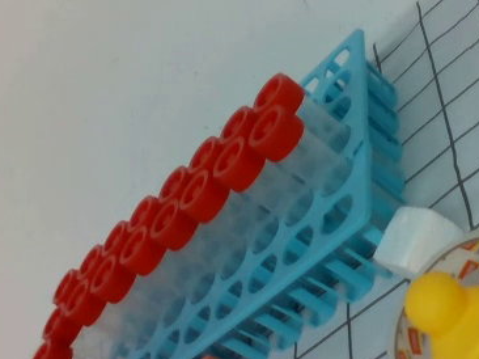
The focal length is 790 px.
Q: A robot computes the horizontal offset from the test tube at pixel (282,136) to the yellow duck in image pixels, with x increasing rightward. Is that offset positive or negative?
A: positive
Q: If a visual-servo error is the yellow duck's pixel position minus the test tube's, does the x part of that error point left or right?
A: right
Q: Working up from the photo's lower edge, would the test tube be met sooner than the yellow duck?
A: no
